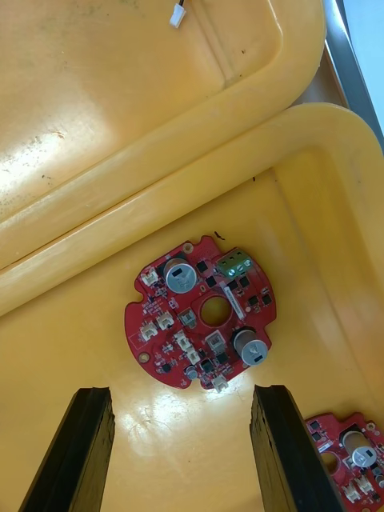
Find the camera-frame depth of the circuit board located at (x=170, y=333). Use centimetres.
18.4

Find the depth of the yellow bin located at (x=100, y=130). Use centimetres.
16.5

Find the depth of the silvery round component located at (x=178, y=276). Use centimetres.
17.1

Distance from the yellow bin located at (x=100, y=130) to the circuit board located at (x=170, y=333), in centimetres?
11.8

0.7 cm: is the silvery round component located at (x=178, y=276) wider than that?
Yes

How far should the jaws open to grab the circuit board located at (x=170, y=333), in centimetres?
9.0

